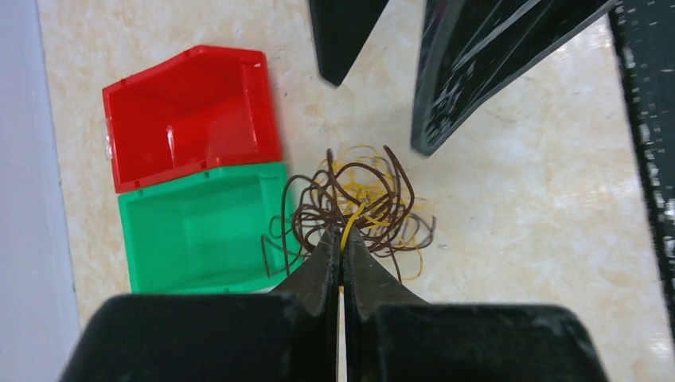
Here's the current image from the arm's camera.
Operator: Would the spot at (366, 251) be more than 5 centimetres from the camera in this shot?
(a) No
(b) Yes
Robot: (b) Yes
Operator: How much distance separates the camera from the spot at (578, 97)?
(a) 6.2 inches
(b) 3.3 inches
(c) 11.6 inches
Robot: (c) 11.6 inches
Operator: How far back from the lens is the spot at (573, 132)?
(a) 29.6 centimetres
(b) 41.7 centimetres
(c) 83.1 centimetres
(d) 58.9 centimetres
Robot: (a) 29.6 centimetres
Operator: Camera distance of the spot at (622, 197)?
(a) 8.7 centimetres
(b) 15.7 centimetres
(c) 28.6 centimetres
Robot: (c) 28.6 centimetres
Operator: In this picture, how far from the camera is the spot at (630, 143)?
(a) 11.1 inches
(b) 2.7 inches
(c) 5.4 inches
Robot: (a) 11.1 inches
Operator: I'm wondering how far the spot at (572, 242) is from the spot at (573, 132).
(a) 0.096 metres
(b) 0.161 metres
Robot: (a) 0.096 metres
